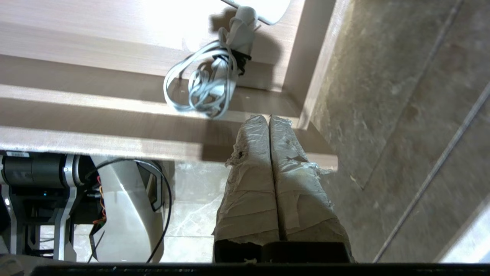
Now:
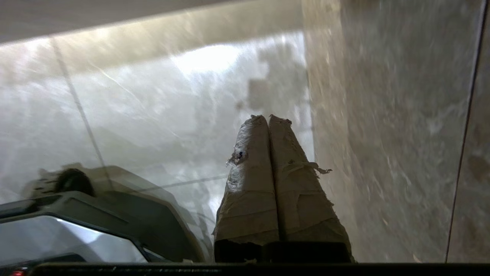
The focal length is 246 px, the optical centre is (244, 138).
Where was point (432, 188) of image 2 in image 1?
[380, 130]
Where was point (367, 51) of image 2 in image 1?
[366, 34]
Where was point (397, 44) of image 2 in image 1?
[389, 34]
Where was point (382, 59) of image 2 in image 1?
[375, 42]
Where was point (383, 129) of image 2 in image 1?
[358, 92]
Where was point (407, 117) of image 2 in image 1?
[379, 84]
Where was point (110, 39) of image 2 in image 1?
out of view
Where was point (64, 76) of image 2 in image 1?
out of view
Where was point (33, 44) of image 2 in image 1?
out of view
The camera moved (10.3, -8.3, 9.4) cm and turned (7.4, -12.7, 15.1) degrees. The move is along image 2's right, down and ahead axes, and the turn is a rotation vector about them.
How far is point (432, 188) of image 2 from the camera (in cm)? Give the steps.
In image 1: (380, 130)
Lens distortion: small
Corrected for the turn = (380, 130) rotated by (-7.4, 12.7, -15.1) degrees = (457, 114)
Parallax in y = 114 - 188 = -74 px
Pixels from centre = 114 - 138 = -24 px
Depth = (focal length × move down - pixels from centre × move ahead) / parallax = (246 × (-8.3) - (-24) × 9.4) / (-74) = (-2041.8 - (-225.6)) / (-74) = -1816.2 / (-74) = 24.5 cm
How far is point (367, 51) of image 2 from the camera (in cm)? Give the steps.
In image 1: (366, 34)
Lens distortion: small
Corrected for the turn = (366, 34) rotated by (-7.4, 12.7, -15.1) degrees = (401, 22)
Parallax in x = 401 - 367 = 34 px
Pixels from centre = 401 - 244 = 157 px
Depth = (focal length × move right - pixels from centre × move ahead) / parallax = (246 × 10.3 - 157 × 9.4) / 34 = (2533.8 - 1475.8) / 34 = 1058 / 34 = 31.1 cm
